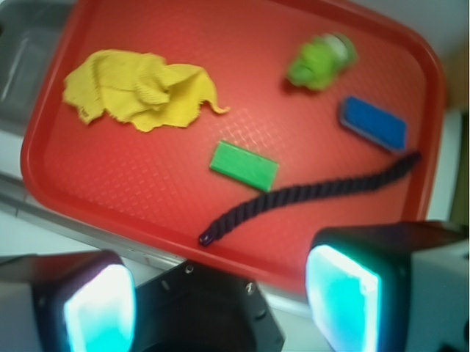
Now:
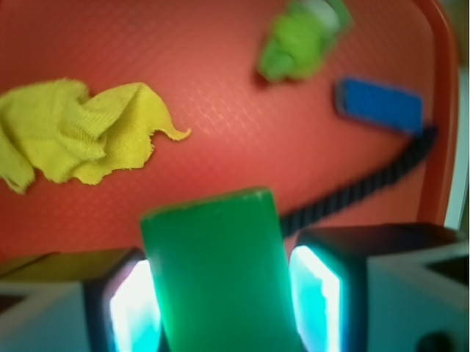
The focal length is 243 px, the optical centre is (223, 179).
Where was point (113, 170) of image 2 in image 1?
[163, 124]
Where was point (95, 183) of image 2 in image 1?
[145, 131]
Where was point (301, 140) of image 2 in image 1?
[308, 136]
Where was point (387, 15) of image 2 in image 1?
[387, 63]
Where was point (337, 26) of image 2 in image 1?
[345, 57]
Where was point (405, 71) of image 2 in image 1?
[396, 105]
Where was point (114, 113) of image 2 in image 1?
[183, 75]
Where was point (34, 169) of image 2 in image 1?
[104, 108]
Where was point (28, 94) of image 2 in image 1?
[121, 54]
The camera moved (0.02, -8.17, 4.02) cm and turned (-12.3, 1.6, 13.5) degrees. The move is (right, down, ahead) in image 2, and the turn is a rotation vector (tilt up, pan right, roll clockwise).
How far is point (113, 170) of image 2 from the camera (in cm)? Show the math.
Same point in image 1: (163, 124)
Lens distortion: small
Corrected for the turn = (163, 124) rotated by (12.3, -1.6, -13.5) degrees = (133, 83)
Parallax in y = 83 − 170 = -87 px
Pixels from centre = 83 − 179 = -96 px
Depth = (focal length × move down − pixels from centre × move ahead) ÷ parallax = (243 × (-8.17) − (-96) × 4.02) ÷ (-87) = (-1985.31 − (-385.92)) ÷ (-87) = -1599.39 ÷ (-87) = 18.4 cm
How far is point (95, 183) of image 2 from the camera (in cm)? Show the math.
Same point in image 1: (145, 131)
Lens distortion: small
Corrected for the turn = (145, 131) rotated by (12.3, -1.6, -13.5) degrees = (116, 96)
Parallax in y = 96 − 183 = -87 px
Pixels from centre = 96 − 179 = -83 px
Depth = (focal length × move down − pixels from centre × move ahead) ÷ parallax = (243 × (-8.17) − (-83) × 4.02) ÷ (-87) = (-1985.31 − (-333.66)) ÷ (-87) = -1651.65 ÷ (-87) = 19.0 cm
